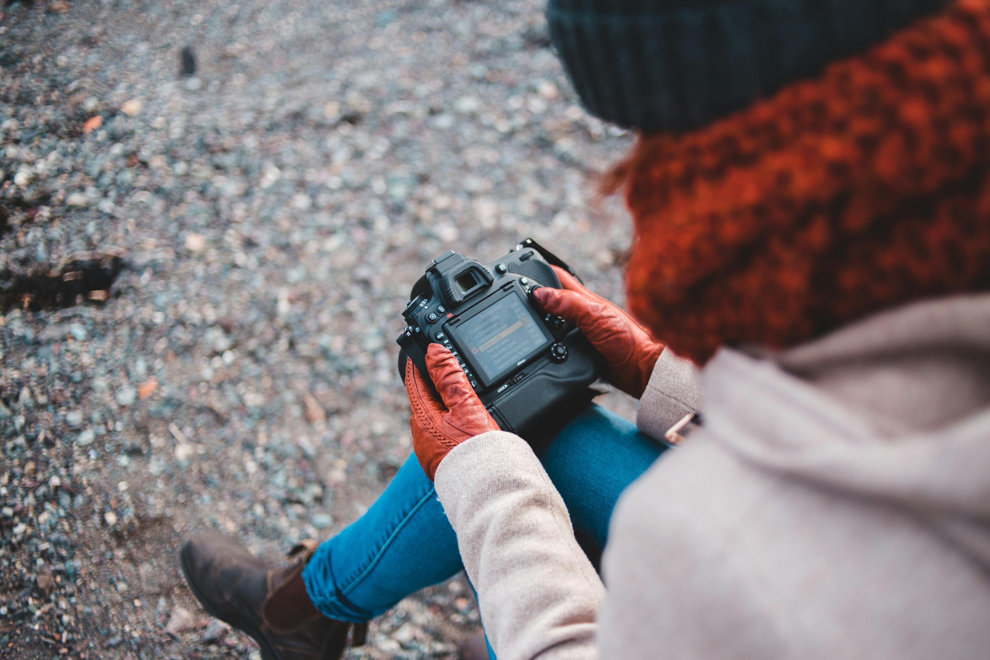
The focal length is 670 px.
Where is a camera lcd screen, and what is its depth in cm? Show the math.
Location: (501, 336)
Opposite edges: (465, 351), (535, 319)
Size in the image = √((535 - 465)² + (351 - 319)²) = 77 px
Physical size ≈ 6.5 cm
Depth = focal length × physical size / size in the image = 670 × 6.5 / 77 = 56.6 cm
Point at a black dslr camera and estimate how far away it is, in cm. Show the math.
Location: (503, 335)
Opposite edges: (428, 270), (580, 405)
Size in the image = √((580 - 428)² + (405 - 270)²) = 203 px
Physical size ≈ 17.1 cm
Depth = focal length × physical size / size in the image = 670 × 17.1 / 203 = 56.4 cm
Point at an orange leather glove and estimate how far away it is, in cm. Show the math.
Location: (444, 412)
Opposite edges: (432, 480), (438, 343)
Size in the image = √((438 - 432)² + (480 - 343)²) = 137 px
Physical size ≈ 10.5 cm
Depth = focal length × physical size / size in the image = 670 × 10.5 / 137 = 51.4 cm
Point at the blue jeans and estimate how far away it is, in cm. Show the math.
Location: (428, 535)
Opposite edges: (306, 589), (653, 440)
Size in the image = √((653 - 306)² + (589 - 440)²) = 378 px
Physical size ≈ 30.9 cm
Depth = focal length × physical size / size in the image = 670 × 30.9 / 378 = 54.8 cm
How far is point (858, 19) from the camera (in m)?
0.275
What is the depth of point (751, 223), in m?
0.286
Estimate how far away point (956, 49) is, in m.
0.260
